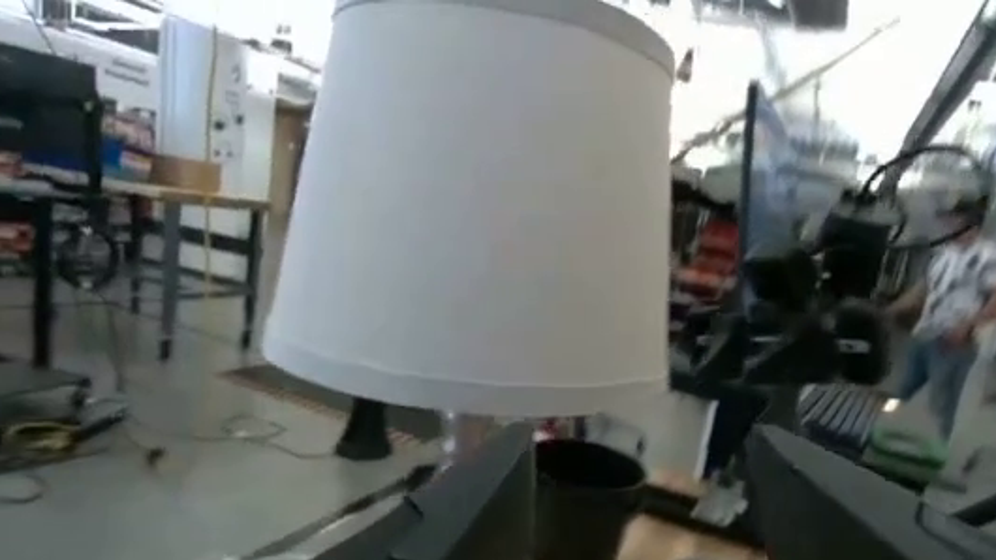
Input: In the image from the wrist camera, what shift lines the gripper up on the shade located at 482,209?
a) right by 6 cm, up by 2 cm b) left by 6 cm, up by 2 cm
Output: b
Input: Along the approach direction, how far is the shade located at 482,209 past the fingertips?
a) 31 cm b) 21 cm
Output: b
